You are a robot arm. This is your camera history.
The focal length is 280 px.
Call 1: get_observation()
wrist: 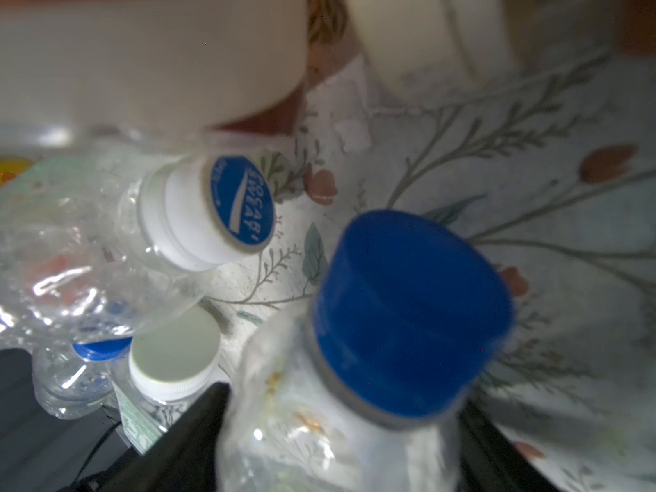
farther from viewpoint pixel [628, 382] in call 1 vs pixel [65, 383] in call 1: Pixel [65, 383] in call 1
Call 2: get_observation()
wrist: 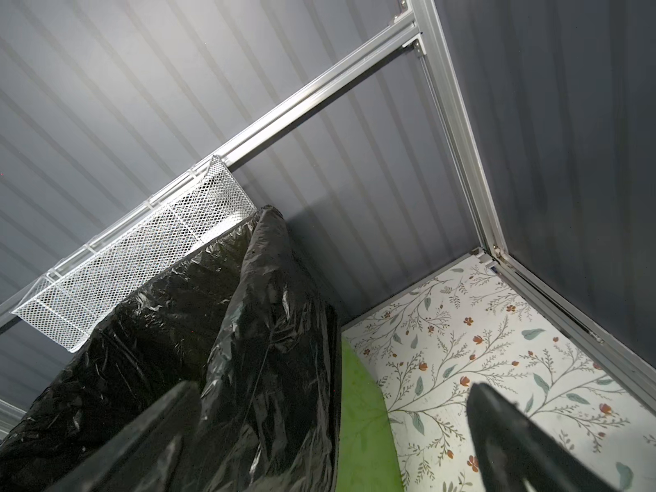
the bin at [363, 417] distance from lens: 38.7 cm
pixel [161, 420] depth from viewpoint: 7.7 cm
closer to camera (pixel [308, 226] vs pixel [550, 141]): Pixel [550, 141]
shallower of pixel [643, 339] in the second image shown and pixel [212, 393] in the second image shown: Pixel [212, 393] in the second image shown
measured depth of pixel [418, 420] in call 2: 44.7 cm
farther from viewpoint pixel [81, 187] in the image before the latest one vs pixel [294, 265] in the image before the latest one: Pixel [294, 265] in the image before the latest one
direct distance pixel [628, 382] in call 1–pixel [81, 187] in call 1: 15.0 cm
